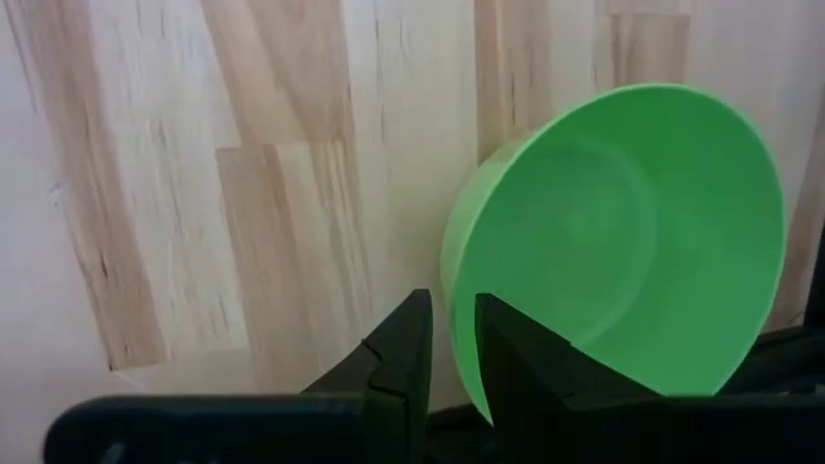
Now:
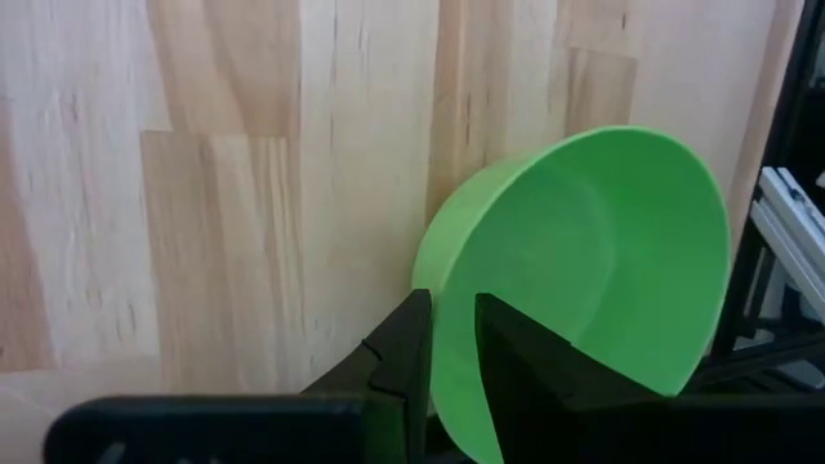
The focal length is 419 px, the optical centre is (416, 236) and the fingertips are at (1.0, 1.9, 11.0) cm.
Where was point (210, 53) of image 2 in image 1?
[269, 70]
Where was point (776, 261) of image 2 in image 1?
out of view
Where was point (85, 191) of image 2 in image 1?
[177, 205]
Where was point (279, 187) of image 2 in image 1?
[339, 185]
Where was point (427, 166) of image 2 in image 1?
[476, 149]
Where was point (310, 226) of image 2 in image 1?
[369, 217]
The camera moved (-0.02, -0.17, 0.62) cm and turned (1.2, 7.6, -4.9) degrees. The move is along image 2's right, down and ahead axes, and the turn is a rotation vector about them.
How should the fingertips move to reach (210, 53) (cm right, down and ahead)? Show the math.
Match in image 1: (269, 70)
Lens distortion: small
Without the rotation = (269, 70) rotated by (-1.2, -7.6, 4.9) degrees = (220, 56)
Shift in x = 220 − 210 = 10 px
Pixels from centre = 220 − 416 = -196 px
Depth = (focal length × move right − pixels from centre × move ahead) / shift = (419 × (-0.02) − (-196) × 0.62) / 10 = (-8.38 − (-121.52)) / 10 = 113.14 / 10 = 11.3 cm
Right of the camera = (x − centre x) × depth / focal length = (210 − 416) × 11.3 / 419 = -5.6 cm
Down from the camera = (y − centre y) × depth / focal length = (53 − 236) × 11.3 / 419 = -4.9 cm
From the fingertips = (right, down, depth) − fingertips = (-5.6, -4.9, 11.3) − (1.0, 1.9, 11.0) = (-6.6, -6.8, 0.3) cm
Between the fingers? no
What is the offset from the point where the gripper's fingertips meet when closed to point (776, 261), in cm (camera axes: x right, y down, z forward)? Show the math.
Match in image 1: out of view, so can't triangulate
Depth by eye ≈ 22.4 cm
Right of the camera ≈ 19.6 cm
Down from the camera ≈ 1.3 cm
From the fingertips = (right, down, depth) − fingertips = (19.6, 1.3, 22.4) − (1.0, 1.9, 11.0) = (18.6, -0.6, 11.4) cm
Between the fingers? no
